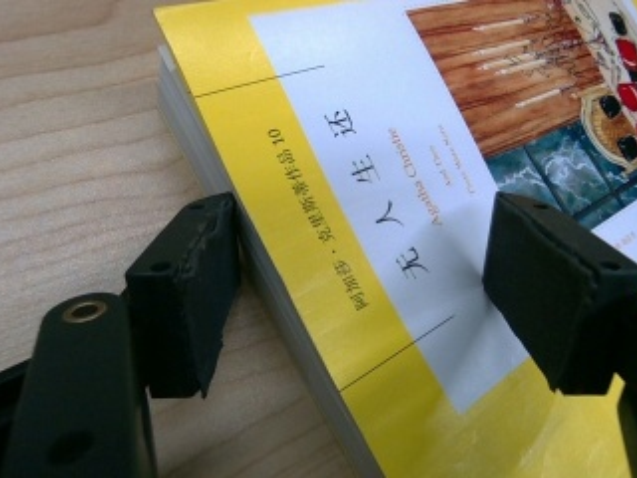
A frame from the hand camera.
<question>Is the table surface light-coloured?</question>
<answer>Yes</answer>
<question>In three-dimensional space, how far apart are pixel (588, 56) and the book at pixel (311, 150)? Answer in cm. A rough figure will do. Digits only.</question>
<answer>12</answer>
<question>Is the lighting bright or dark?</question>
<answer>Fairly bright</answer>
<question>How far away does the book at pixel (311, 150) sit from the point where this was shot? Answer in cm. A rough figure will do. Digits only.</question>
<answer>9</answer>
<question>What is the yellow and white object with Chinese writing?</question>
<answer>It is a paperback book by Agatha Christie.</answer>
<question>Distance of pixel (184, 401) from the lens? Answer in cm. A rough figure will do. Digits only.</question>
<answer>9</answer>
